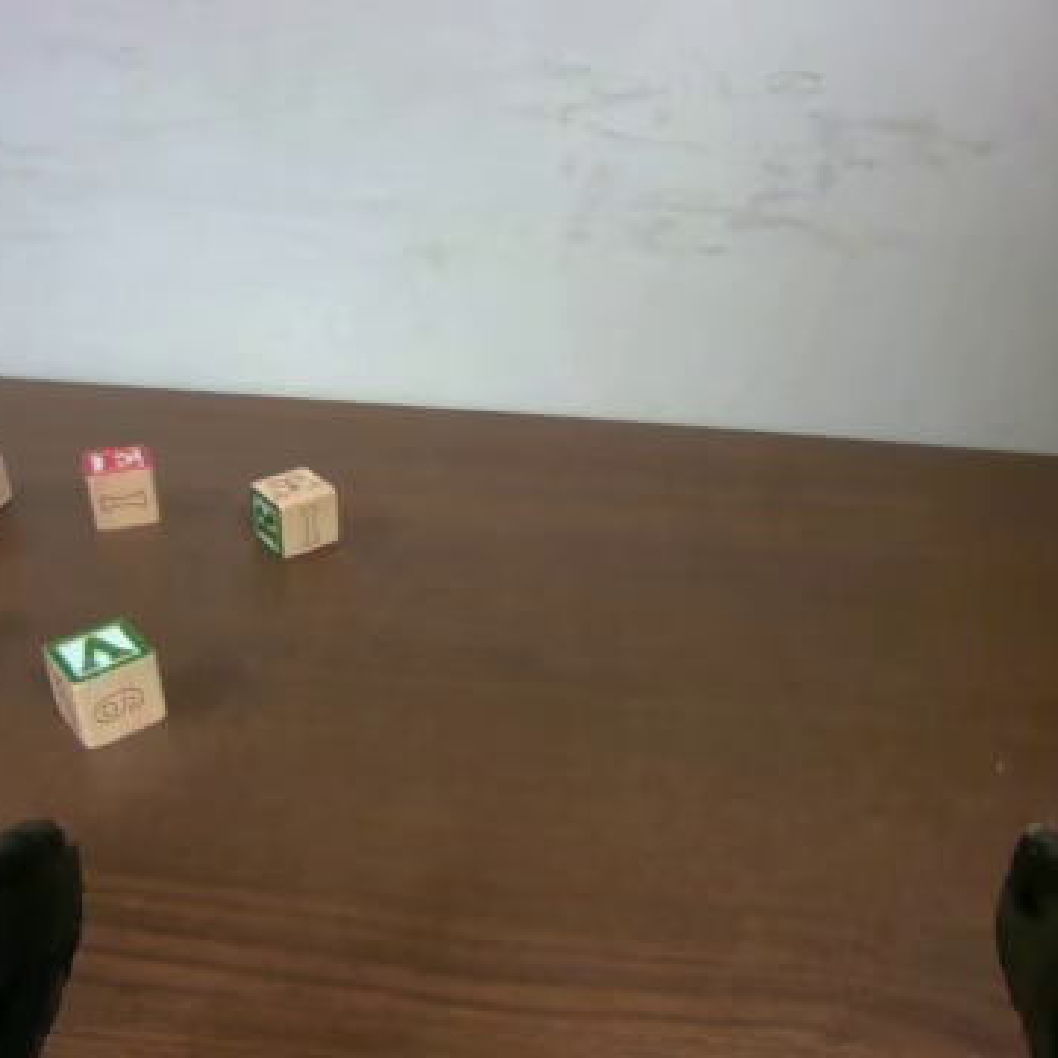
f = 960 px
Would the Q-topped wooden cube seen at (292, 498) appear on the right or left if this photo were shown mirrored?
right
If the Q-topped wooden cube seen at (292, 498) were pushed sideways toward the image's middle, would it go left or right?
right
